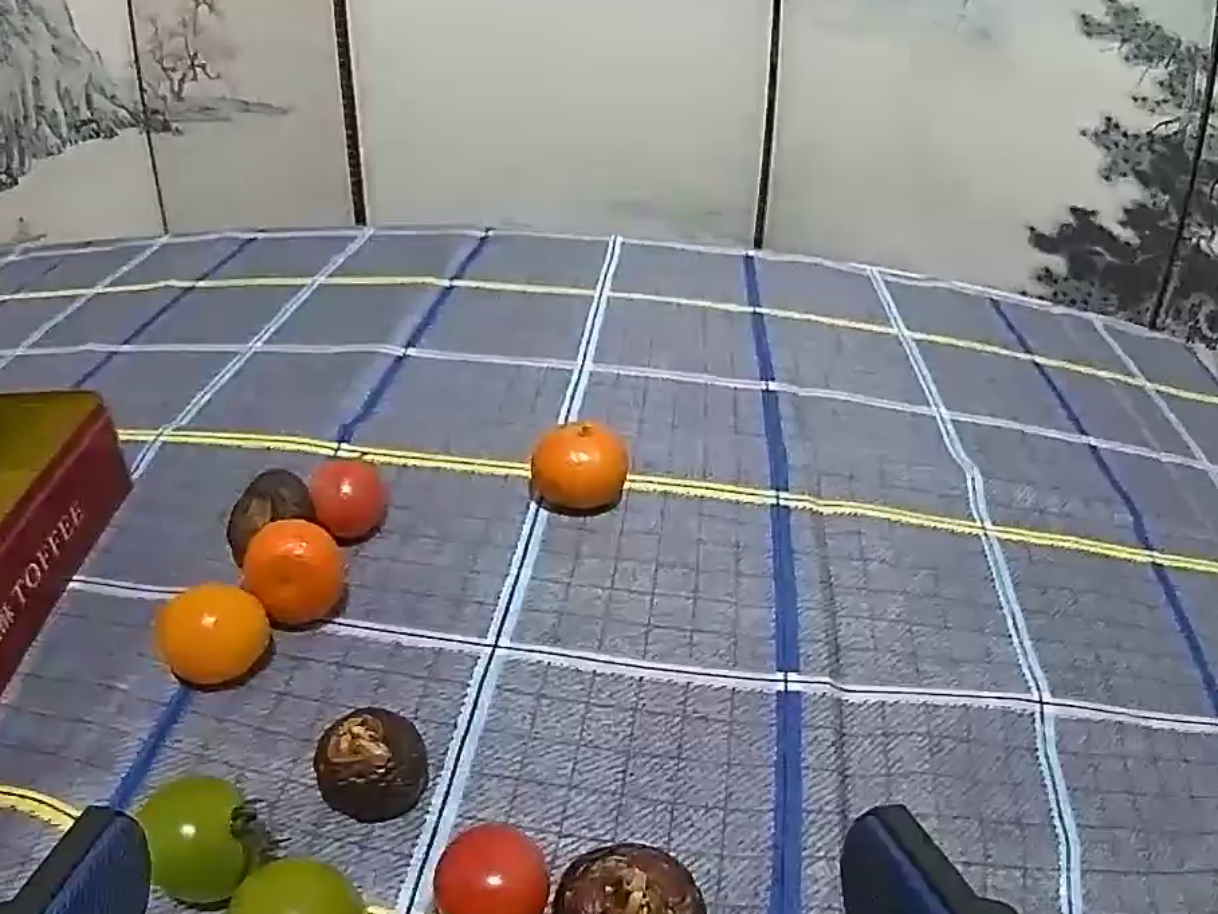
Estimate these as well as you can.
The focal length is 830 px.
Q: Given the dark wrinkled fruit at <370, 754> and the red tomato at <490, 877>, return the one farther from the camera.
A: The dark wrinkled fruit is deeper.
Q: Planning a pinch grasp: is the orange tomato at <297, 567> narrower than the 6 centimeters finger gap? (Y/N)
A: Y.
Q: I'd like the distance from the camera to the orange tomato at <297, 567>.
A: 29 centimeters, roughly.
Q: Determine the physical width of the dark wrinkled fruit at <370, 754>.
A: Around 3 centimeters, I'd say.
